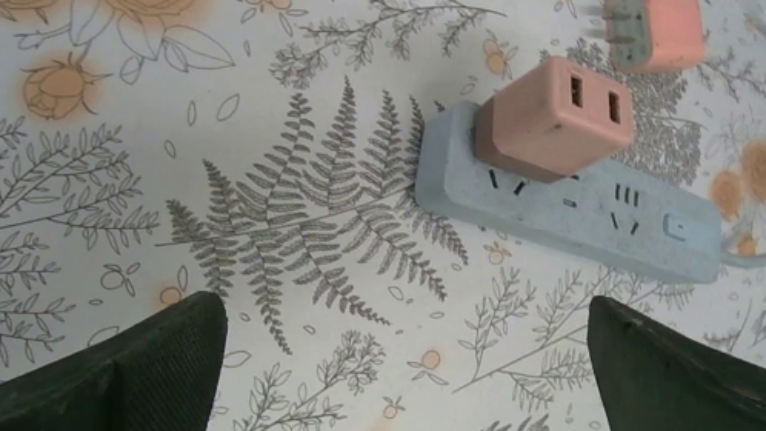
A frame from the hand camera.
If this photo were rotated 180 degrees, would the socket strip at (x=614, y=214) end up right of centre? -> no
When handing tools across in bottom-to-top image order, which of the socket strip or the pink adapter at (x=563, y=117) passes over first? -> the socket strip
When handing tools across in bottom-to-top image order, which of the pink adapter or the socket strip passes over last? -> the pink adapter
